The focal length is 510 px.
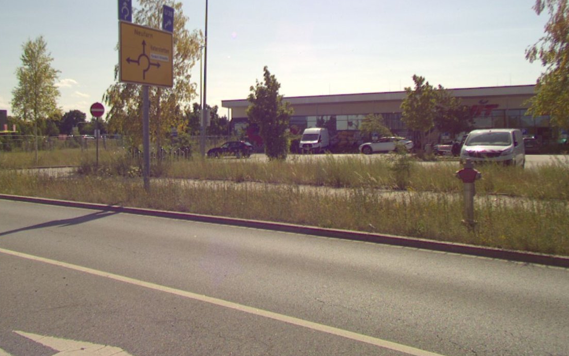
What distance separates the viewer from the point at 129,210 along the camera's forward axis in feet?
33.0

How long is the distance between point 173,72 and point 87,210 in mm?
4023

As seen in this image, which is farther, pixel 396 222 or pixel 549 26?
pixel 549 26

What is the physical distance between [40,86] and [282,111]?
12.7m

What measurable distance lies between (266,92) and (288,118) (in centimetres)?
156

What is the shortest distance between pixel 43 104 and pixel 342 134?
44.1 metres

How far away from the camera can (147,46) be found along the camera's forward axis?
11.8m

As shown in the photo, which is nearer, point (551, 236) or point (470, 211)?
point (551, 236)

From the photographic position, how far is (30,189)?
43.0ft

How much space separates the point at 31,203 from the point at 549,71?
1333cm

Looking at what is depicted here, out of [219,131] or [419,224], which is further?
[219,131]

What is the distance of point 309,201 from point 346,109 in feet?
183

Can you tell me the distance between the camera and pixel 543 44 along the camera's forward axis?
14013 millimetres

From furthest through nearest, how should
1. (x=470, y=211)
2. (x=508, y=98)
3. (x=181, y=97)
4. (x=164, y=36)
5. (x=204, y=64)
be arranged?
(x=508, y=98) > (x=204, y=64) > (x=181, y=97) > (x=164, y=36) > (x=470, y=211)

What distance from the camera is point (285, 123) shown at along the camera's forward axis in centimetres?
2455

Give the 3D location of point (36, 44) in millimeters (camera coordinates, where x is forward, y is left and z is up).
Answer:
(24811, 12961, 6763)

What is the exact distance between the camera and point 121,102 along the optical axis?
67.6ft

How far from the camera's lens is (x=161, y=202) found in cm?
1049

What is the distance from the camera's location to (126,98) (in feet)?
64.9

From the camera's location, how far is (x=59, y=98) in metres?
25.3

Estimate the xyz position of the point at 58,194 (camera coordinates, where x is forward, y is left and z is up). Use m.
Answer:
(12.07, 5.58, -0.45)

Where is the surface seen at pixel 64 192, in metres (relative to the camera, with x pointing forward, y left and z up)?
(13.07, 5.88, -0.43)

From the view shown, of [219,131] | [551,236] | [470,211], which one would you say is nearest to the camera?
[551,236]
